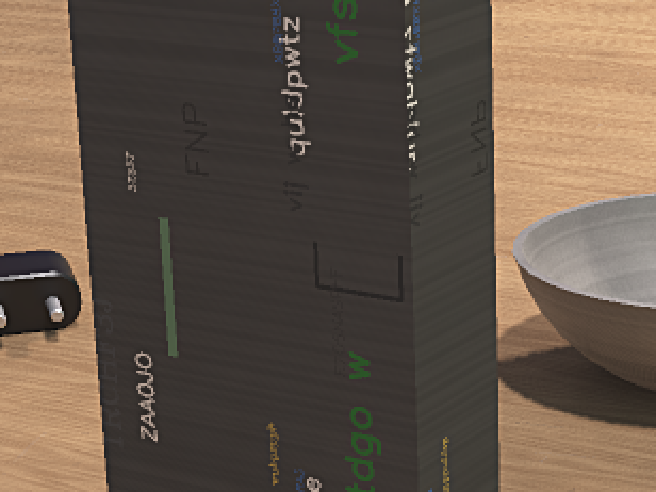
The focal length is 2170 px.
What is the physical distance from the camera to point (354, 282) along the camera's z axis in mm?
463

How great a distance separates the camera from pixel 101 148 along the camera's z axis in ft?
1.623

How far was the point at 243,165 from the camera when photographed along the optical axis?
472 millimetres

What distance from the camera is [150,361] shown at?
50.3cm

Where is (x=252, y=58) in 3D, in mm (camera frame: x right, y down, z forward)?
(-16, -40, 463)

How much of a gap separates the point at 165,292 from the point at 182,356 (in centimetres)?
1.5

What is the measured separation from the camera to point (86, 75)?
49.2 centimetres

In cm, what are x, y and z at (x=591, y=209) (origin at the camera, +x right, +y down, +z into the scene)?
(8.8, -1.2, 72.2)

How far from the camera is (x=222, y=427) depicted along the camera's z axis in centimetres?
49.6

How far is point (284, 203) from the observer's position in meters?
0.469

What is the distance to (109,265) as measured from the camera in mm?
503
